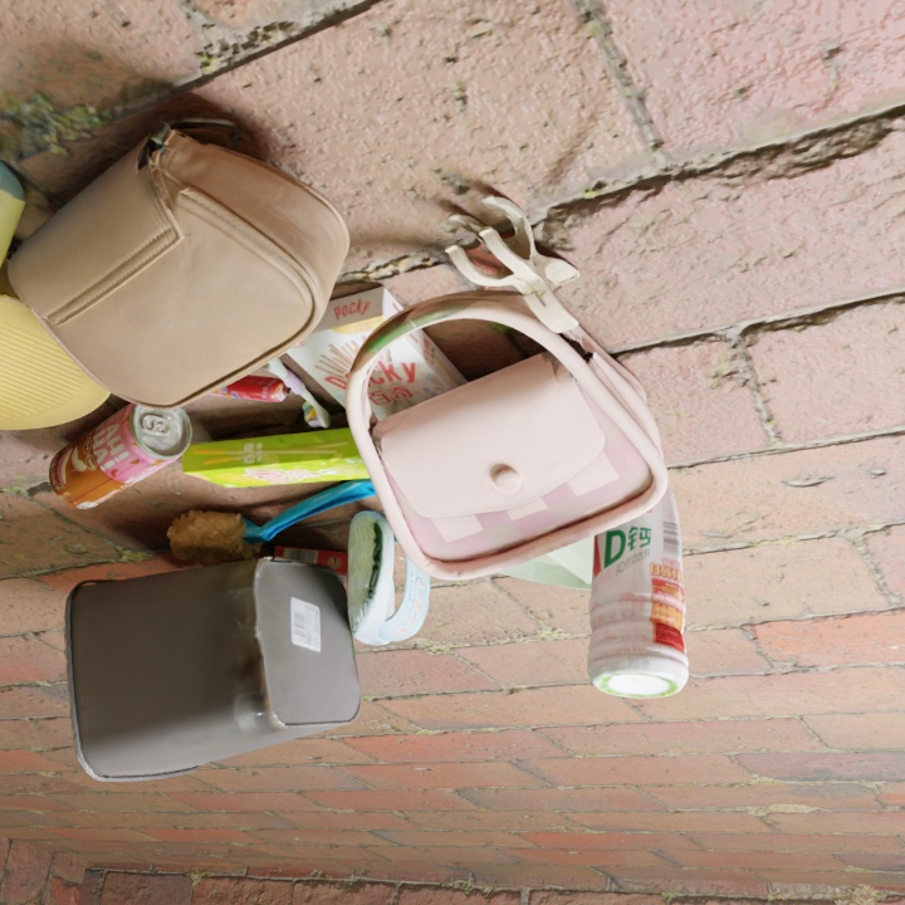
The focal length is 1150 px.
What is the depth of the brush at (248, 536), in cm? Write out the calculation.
Opposite edges: (166, 533), (375, 495)
Actual size across the view ~ 19.5 cm
Size in the image = sqrt((375 - 166)**2 + (533 - 495)**2) = 212 px
Depth = focal length * actual size / size in the image = 1150 * 19.5 / 212 = 105.8 cm
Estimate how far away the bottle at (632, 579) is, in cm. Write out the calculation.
Opposite edges: (668, 488), (681, 690)
Actual size across the view ~ 14.7 cm
Size in the image = sqrt((681 - 668)**2 + (690 - 488)**2) = 202 px
Depth = focal length * actual size / size in the image = 1150 * 14.7 / 202 = 83.7 cm
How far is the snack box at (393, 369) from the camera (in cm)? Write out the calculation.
Opposite edges: (331, 300), (420, 403)
Actual size across the view ~ 9.7 cm
Size in the image = sqrt((420 - 331)**2 + (403 - 300)**2) = 136 px
Depth = focal length * actual size / size in the image = 1150 * 9.7 / 136 = 82.0 cm
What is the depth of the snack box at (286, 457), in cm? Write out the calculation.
Opposite edges: (183, 471), (358, 452)
Actual size across the view ~ 14.3 cm
Size in the image = sqrt((358 - 183)**2 + (471 - 452)**2) = 176 px
Depth = focal length * actual size / size in the image = 1150 * 14.3 / 176 = 93.4 cm
